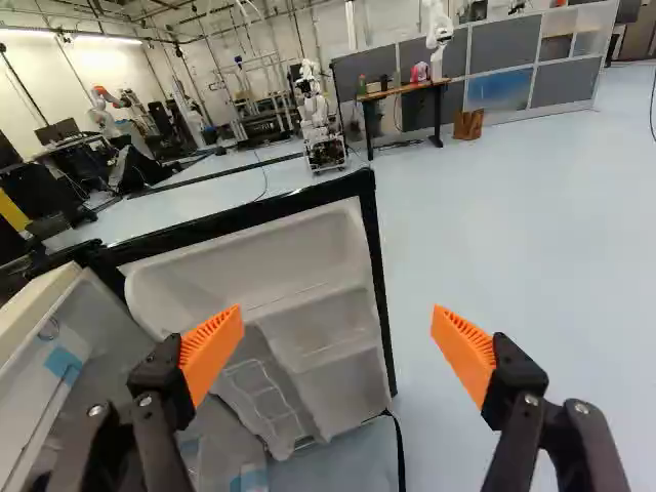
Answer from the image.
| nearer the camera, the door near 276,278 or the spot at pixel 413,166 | the door near 276,278 |
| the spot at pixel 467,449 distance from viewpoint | 0.71 m |
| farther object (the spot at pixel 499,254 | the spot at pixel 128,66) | the spot at pixel 128,66 |
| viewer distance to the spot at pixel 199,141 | 6.58 m |
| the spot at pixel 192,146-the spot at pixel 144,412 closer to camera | the spot at pixel 144,412 |
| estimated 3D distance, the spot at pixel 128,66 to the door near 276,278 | 8.50 m |
